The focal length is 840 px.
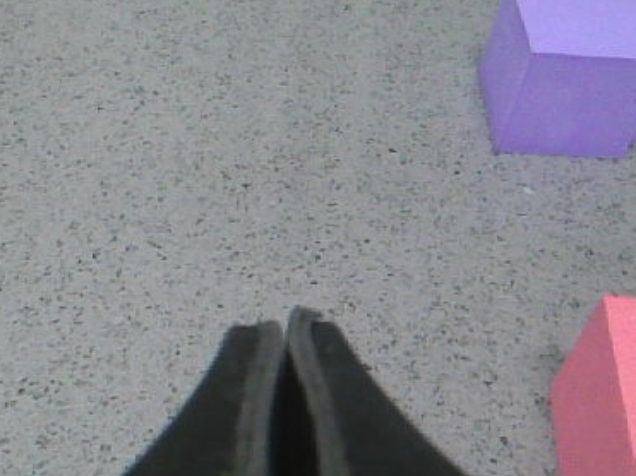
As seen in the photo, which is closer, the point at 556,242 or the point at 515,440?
the point at 515,440

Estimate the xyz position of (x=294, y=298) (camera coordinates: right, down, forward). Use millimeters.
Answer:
(-10, 24, 334)

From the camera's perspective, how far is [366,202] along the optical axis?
372 mm

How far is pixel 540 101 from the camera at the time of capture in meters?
0.376

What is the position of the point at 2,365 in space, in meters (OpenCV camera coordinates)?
(-0.114, 0.046, 0.303)

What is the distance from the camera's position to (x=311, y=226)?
0.360 metres

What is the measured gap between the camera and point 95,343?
0.313 meters

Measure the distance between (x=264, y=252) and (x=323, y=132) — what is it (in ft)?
0.261

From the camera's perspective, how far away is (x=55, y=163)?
369 millimetres

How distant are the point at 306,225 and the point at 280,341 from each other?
0.247 meters

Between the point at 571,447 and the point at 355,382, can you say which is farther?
the point at 571,447

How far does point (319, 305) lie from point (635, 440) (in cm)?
12.8

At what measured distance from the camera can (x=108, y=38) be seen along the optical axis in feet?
1.407

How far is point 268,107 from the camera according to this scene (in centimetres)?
40.6

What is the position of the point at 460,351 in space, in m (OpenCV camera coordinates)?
(0.054, 0.043, 0.326)

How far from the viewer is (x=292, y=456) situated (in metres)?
0.106

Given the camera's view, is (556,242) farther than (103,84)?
No

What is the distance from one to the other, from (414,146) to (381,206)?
44 mm

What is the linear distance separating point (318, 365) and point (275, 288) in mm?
233

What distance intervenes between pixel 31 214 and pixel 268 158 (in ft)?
0.351

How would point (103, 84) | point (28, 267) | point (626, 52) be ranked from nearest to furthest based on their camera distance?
1. point (28, 267)
2. point (626, 52)
3. point (103, 84)

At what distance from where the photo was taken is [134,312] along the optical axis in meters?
0.323

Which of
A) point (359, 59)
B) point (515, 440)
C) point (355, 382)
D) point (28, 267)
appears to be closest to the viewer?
point (355, 382)
